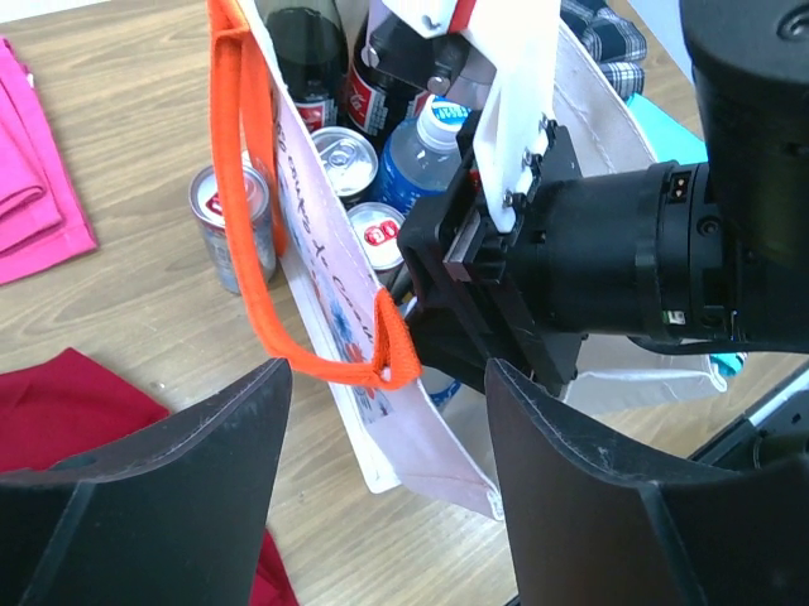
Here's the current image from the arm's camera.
Prompt: Determine how far the end effector tips are from the silver red-tabbed drink can at (349,158). I need it in centimeters. Number only.
Response: 23.4

Prompt: How much does the wrist need to advance for the fingertips to be even with the beverage at (381,100), in centimeters? Number only.
Response: 25.4

Prompt: Please say distance from gripper finger tip until the bottle at (305,28). I need it in centimeters. Number only.
Response: 24.5

Prompt: Gripper needs to go left or right to reach the beverage at (381,100)?
Response: left

